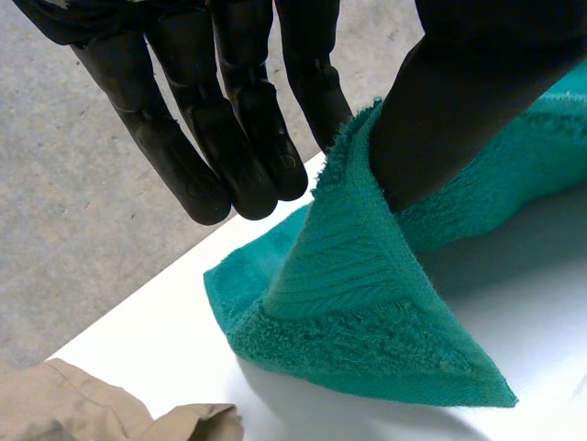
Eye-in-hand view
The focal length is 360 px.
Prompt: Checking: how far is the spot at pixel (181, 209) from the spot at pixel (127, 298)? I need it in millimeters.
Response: 171 mm

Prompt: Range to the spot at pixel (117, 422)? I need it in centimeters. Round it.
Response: 28 cm

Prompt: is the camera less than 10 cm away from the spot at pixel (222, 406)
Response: No

